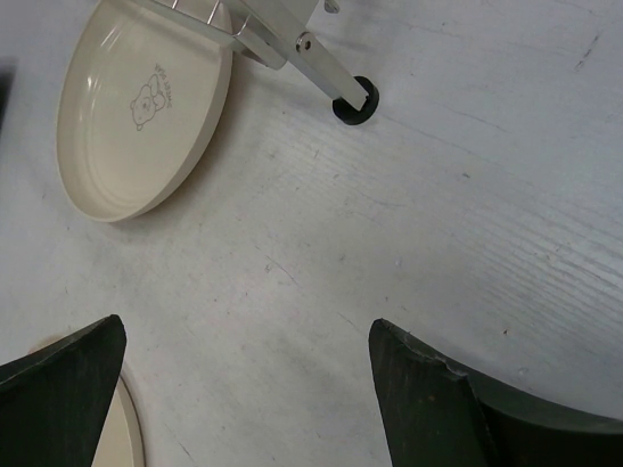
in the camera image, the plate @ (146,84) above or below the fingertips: above
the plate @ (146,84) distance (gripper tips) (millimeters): 271
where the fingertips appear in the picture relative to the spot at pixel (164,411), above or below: above
